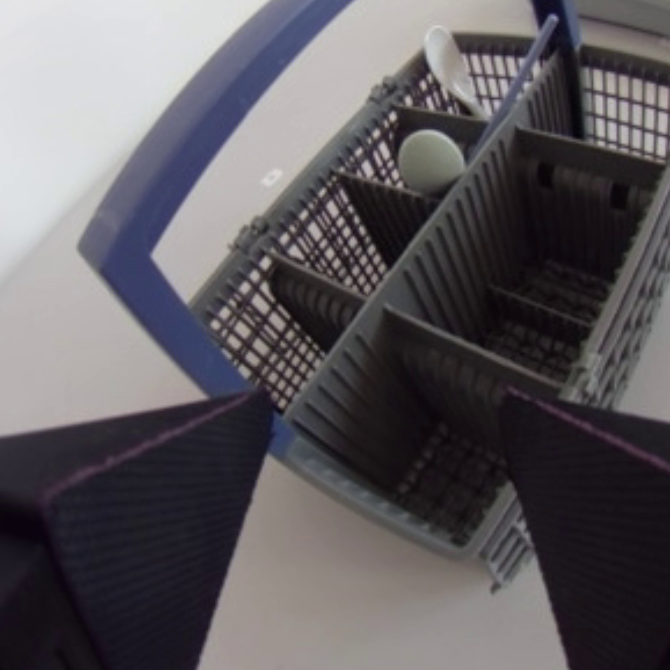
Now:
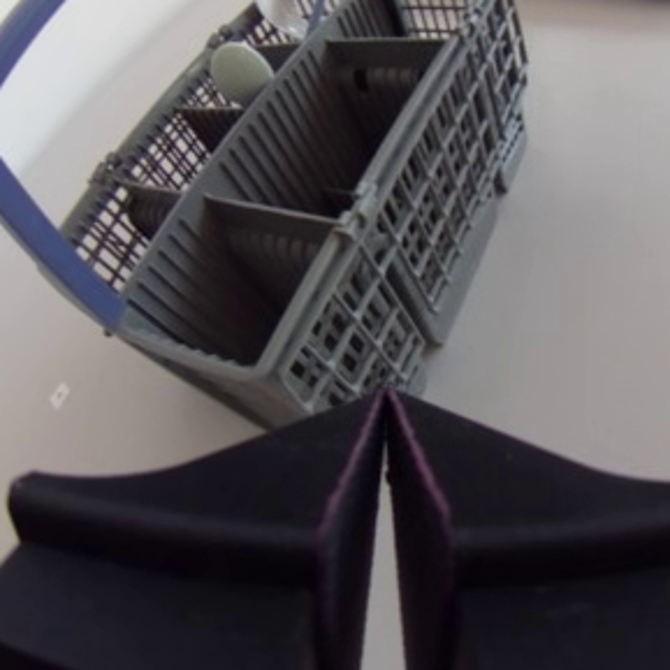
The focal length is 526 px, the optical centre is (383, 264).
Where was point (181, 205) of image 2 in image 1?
[361, 319]
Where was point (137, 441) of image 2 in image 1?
hidden
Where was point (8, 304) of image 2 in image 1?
[92, 312]
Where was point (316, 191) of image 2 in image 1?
[481, 290]
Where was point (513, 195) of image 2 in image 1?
[663, 307]
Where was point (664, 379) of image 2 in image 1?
out of view
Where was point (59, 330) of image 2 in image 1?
[152, 356]
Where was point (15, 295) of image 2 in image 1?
[101, 303]
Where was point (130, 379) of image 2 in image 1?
hidden
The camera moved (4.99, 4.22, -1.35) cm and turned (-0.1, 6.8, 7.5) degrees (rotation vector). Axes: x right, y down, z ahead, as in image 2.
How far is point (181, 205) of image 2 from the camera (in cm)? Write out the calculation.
Match in image 1: (361, 319)
Lens distortion: too large to triangulate
Depth ≈ 19.0 cm
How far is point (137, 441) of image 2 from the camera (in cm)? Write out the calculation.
Match in image 1: hidden, so can't triangulate
Depth ≈ 27.7 cm
